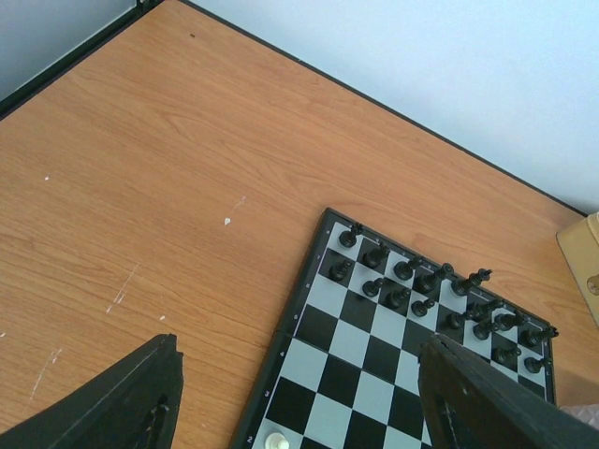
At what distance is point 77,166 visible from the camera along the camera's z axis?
33.1 cm

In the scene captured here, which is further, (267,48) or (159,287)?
(267,48)

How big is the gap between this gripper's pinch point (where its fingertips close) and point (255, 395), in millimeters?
199

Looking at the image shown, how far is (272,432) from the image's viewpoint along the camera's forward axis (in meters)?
0.259

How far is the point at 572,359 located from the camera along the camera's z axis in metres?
0.405

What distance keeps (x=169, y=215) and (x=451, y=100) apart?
42.6 cm

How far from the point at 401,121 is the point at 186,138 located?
0.308 meters

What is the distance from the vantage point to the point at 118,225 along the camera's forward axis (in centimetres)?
31.5

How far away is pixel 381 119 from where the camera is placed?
513mm

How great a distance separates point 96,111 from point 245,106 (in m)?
0.161

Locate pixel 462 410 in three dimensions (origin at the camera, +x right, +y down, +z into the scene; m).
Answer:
(0.036, 0.040, 0.079)

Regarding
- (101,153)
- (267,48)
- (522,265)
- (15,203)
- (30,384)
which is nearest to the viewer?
(30,384)

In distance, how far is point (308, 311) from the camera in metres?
0.315

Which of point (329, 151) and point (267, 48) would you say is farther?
point (267, 48)

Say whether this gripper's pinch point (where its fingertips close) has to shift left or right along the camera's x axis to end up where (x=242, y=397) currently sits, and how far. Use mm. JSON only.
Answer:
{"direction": "left", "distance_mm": 43}

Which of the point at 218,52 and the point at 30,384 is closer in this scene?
the point at 30,384

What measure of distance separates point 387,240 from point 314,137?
15.9 cm

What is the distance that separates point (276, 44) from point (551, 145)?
16.97 inches

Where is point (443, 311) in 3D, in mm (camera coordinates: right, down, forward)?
(145, 85, 361)

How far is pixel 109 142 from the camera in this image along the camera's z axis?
0.354 m

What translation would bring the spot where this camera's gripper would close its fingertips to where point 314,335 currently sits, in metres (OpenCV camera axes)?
(0.014, 0.057, 0.211)

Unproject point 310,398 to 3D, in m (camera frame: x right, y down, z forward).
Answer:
(0.010, 0.132, 0.279)

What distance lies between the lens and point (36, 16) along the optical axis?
15.55 inches

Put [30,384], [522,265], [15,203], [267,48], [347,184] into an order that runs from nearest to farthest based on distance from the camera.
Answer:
[30,384] → [15,203] → [347,184] → [522,265] → [267,48]

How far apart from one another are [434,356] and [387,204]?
35.6cm

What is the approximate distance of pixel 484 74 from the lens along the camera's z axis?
48.4cm

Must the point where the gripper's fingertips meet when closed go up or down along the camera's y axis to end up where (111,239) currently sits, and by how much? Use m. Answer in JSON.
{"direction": "up", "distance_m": 0.023}
